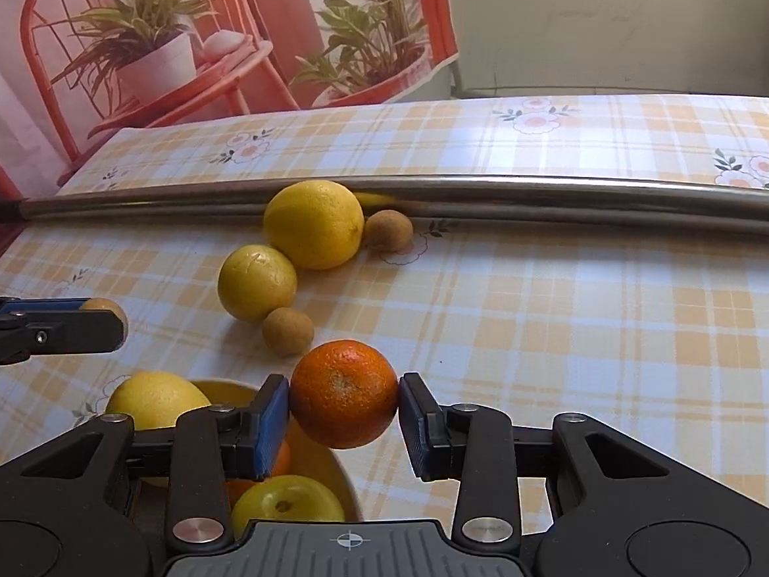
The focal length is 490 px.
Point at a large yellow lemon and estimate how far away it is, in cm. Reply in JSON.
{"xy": [313, 219], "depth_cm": 27.9}
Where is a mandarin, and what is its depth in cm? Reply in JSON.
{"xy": [342, 385], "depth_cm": 13.2}
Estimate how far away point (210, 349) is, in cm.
29.5
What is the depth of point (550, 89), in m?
1.244
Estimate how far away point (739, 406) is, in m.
0.164
